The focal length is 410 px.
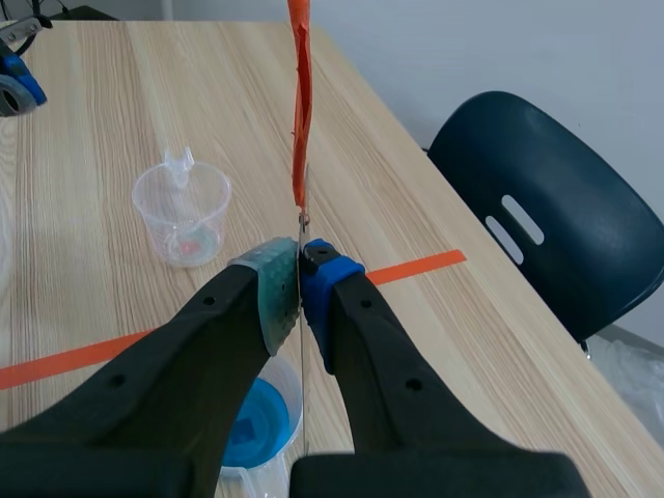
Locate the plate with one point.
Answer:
(302, 363)

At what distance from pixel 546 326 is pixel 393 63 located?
853 mm

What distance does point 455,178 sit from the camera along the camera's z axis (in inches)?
31.25

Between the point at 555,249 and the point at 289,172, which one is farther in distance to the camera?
the point at 555,249

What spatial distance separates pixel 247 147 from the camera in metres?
0.597

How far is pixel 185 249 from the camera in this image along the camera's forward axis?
1.376 feet

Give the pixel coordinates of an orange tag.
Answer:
(300, 104)

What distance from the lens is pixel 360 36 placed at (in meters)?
1.095

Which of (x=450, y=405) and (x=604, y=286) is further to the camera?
(x=604, y=286)

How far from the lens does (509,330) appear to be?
0.479m

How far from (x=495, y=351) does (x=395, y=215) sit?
218mm

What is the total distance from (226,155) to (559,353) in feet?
1.651

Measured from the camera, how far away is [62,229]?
452 mm

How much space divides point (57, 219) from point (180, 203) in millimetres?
144

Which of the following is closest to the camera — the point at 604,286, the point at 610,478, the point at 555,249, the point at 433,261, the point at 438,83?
the point at 610,478

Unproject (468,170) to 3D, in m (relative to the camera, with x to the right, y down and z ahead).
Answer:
(0.245, -0.144, 0.764)

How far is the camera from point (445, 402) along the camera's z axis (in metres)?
0.063

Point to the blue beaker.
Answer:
(259,425)

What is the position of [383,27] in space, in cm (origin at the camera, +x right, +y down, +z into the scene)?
(11.6, -57.1, 104.8)

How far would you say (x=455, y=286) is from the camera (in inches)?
19.89
